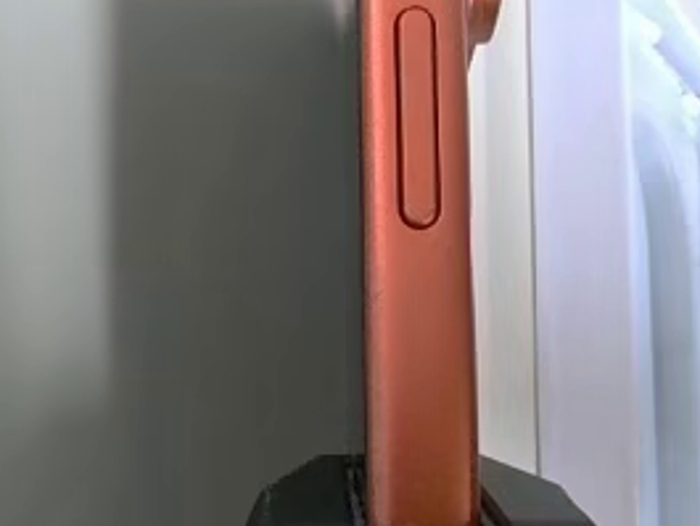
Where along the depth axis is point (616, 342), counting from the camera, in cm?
20.6 cm
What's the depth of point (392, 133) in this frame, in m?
0.084 m
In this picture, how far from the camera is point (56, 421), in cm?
10.1 cm
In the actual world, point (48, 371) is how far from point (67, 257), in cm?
1.2 cm
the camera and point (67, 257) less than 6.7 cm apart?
no
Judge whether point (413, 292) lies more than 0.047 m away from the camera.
yes
